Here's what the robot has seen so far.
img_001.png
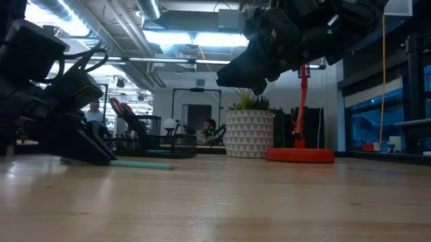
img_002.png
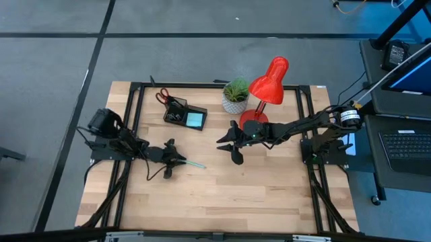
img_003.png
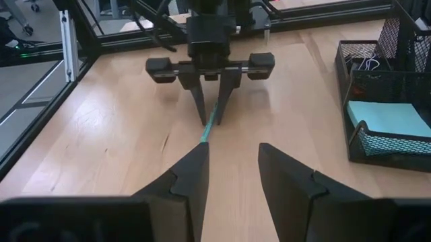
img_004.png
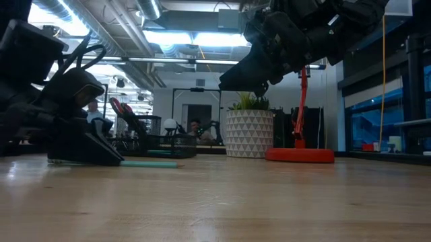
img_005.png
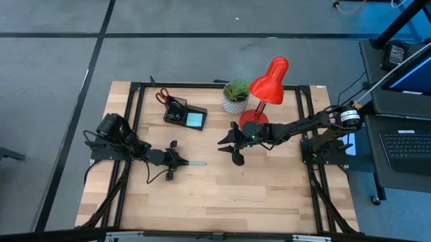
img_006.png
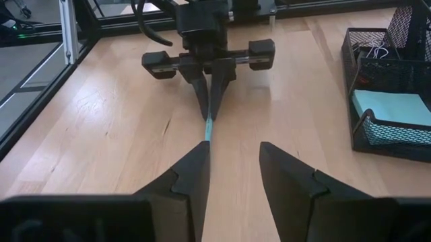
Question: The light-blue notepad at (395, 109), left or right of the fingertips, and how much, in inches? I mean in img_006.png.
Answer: 7.7 inches to the right

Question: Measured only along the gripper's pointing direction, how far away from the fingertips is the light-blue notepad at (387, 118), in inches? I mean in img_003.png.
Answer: 5.6 inches

